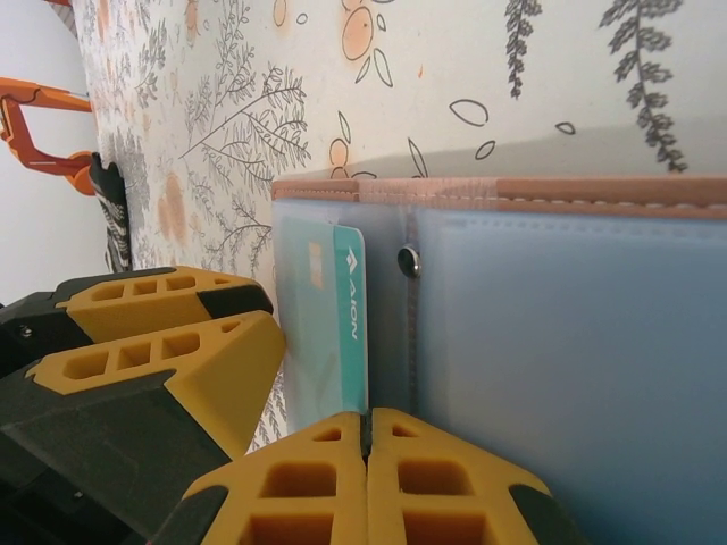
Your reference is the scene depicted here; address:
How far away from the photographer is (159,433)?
0.366 ft

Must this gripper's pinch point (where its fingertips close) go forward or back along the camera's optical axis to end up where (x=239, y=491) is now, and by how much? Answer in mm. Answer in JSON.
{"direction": "back", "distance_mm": 32}

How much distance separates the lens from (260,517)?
0.058 m

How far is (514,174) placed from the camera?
7.8cm

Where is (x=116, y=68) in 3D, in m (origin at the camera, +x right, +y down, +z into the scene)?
(-0.207, -0.170, 0.370)

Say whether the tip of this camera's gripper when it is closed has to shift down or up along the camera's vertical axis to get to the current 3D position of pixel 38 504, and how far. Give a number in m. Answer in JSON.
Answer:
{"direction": "down", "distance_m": 0.026}

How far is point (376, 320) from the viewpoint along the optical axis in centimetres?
10.2

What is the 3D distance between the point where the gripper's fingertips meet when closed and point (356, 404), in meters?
0.008

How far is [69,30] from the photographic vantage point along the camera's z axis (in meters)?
0.613

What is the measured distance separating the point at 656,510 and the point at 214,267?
0.215 metres

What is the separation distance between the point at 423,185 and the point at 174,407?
0.080 metres

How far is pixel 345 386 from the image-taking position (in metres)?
0.104

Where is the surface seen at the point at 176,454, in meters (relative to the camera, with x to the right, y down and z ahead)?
(-0.049, 0.048, 0.116)

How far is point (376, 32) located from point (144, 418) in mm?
106

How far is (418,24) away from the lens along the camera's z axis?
9.0 cm

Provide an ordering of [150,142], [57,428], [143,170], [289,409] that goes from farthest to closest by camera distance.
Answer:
[143,170]
[150,142]
[289,409]
[57,428]

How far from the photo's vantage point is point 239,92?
0.171m

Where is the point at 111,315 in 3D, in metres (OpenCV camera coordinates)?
(-0.083, 0.014, 0.146)

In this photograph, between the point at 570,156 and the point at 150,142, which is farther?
the point at 150,142

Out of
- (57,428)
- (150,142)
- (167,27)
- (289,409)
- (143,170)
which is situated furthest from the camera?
(143,170)

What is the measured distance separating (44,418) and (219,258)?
0.436ft

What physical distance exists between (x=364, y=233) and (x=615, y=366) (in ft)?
0.188

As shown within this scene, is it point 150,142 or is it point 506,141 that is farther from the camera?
point 150,142

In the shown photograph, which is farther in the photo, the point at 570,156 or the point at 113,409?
the point at 113,409

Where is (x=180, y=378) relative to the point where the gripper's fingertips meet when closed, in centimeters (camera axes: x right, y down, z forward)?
(-4.6, -0.8, 1.6)

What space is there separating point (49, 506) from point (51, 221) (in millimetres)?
622

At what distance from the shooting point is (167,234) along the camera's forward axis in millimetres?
317
